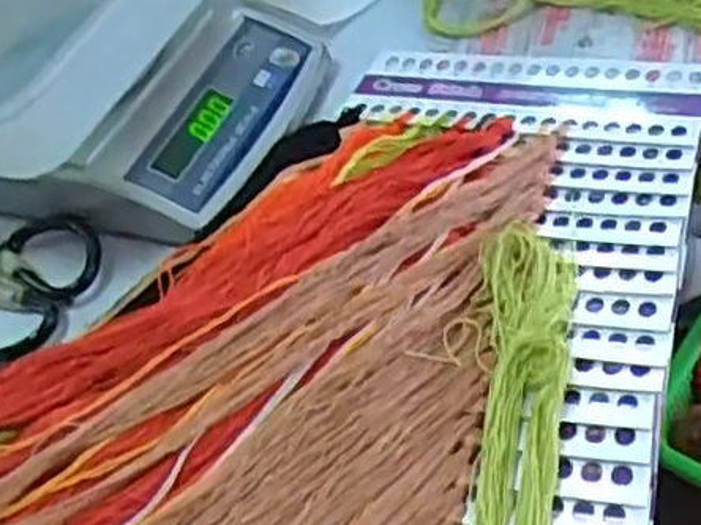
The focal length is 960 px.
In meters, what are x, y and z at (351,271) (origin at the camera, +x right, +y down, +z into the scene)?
(0.001, 0.005, 0.528)

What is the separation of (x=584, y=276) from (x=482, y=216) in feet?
0.226

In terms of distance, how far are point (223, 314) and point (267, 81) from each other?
207 mm

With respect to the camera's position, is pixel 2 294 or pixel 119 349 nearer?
pixel 119 349

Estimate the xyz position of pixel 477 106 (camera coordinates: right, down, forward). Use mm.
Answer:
(84, -103, 624)

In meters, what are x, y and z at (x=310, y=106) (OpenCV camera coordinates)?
(-0.028, -0.108, 0.656)

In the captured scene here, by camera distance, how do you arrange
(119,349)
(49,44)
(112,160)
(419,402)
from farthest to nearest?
(49,44) > (112,160) > (119,349) > (419,402)

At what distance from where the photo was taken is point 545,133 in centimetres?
58.8

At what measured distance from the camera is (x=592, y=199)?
54.8 cm

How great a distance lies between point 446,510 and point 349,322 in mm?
113

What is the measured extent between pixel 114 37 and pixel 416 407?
0.439 meters

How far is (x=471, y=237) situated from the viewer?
52.6 centimetres

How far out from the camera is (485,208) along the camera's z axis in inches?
21.50

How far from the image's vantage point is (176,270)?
1.876ft

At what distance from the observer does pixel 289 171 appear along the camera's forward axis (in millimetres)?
601

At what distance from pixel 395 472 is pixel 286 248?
15.2cm

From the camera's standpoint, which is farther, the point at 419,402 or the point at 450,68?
the point at 450,68

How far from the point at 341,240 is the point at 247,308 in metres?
0.066

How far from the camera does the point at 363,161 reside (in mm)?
604

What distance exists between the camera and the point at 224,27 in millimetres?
685

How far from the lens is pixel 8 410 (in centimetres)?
51.5

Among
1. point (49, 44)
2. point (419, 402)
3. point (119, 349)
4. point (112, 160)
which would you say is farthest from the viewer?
point (49, 44)
